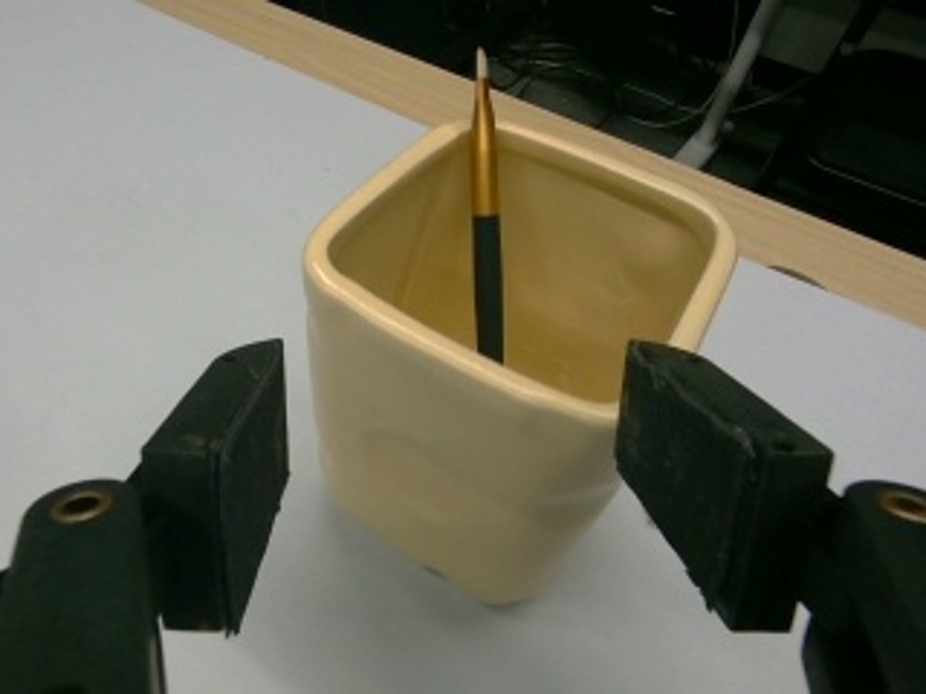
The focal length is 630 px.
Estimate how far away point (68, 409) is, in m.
0.235
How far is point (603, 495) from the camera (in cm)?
14.0
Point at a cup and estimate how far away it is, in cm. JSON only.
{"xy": [467, 440], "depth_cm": 13.1}
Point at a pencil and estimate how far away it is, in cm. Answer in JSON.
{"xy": [484, 203], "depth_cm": 16.8}
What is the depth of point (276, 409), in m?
0.091
